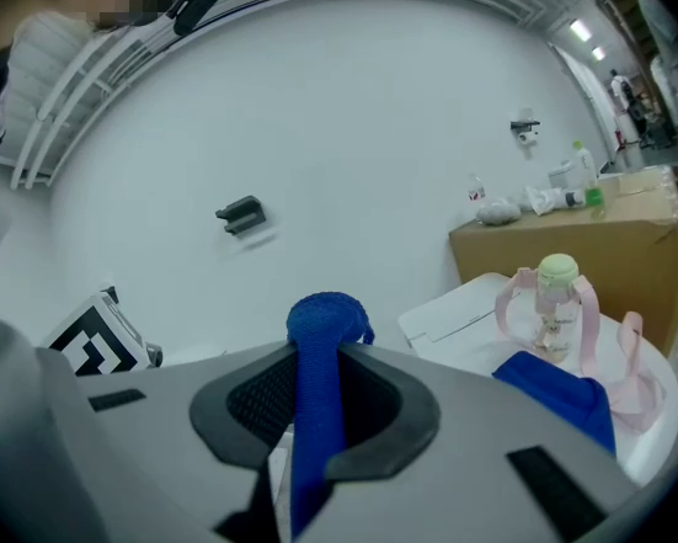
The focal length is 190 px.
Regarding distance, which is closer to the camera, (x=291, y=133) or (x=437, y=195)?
(x=291, y=133)

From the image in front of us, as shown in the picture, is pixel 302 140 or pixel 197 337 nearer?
pixel 302 140

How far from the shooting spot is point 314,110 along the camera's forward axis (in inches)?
26.21

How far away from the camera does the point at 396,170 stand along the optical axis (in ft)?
2.415

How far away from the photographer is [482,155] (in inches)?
29.68

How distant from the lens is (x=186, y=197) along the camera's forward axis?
0.682 metres

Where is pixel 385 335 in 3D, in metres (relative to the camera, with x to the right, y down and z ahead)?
(0.219, 0.300, 0.850)

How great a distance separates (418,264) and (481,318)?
1.324 ft

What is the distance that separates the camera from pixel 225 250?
0.739m

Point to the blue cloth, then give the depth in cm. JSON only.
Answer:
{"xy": [321, 317], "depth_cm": 10.6}

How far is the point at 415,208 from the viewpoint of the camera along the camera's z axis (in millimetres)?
766

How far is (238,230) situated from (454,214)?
98.9 centimetres

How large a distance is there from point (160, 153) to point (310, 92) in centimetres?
88.2

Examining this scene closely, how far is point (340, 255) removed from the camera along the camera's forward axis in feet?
2.540

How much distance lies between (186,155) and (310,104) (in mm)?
680

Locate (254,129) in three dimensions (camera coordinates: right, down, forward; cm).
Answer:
(-38.6, -65.1, 65.8)

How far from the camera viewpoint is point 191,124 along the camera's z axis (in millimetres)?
615
